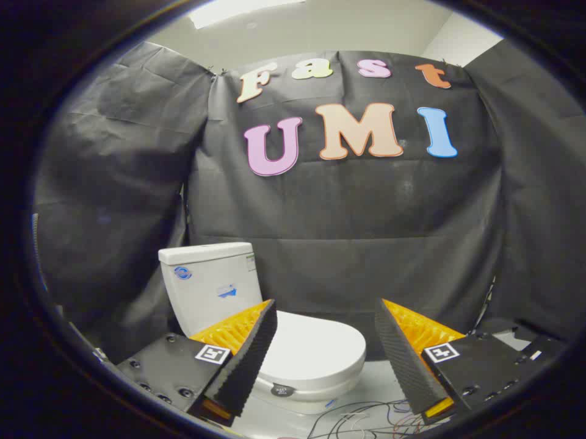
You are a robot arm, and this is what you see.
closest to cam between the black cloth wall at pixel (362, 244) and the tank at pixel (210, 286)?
The tank is nearer the lens.
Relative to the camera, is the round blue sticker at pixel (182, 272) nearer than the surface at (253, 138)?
Yes.
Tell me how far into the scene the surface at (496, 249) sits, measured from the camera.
The surface at (496, 249) sits about 53.6 cm away.
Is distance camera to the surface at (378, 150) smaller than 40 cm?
No.
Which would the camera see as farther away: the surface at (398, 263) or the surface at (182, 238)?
the surface at (182, 238)
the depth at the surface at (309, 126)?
The surface at (309, 126) sits about 80.4 cm away.
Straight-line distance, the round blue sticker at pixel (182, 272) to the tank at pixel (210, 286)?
The distance is about 10.6 cm.
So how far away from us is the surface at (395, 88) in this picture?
It's about 66.9 cm away.
